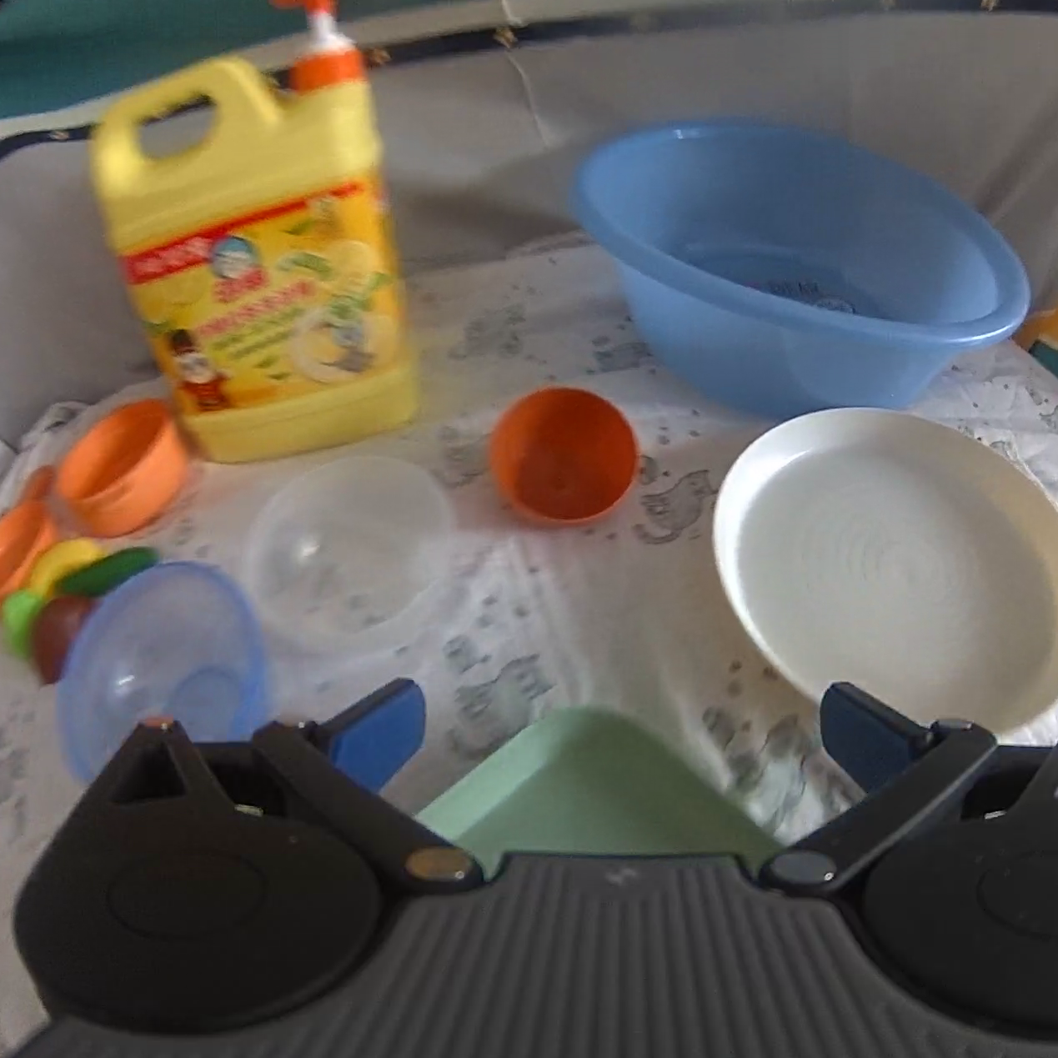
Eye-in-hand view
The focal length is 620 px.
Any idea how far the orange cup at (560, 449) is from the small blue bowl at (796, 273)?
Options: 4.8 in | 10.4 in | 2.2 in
10.4 in
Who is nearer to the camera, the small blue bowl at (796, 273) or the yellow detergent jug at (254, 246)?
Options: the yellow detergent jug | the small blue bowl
the yellow detergent jug
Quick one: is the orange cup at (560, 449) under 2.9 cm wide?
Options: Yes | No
No
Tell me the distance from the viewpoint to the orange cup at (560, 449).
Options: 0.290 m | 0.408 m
0.290 m
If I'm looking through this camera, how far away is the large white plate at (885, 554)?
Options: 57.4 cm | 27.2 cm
27.2 cm
